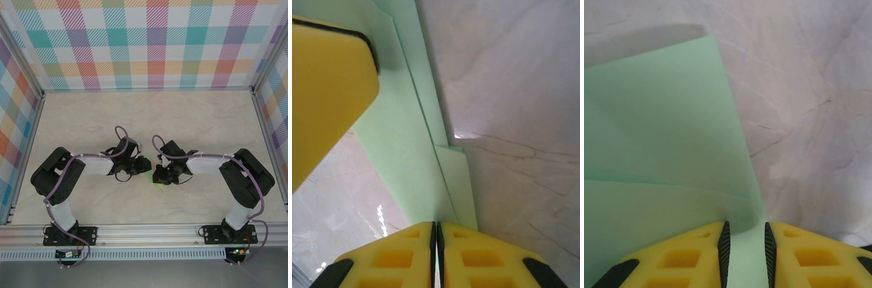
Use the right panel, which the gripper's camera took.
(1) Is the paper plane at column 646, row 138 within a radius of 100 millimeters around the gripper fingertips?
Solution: yep
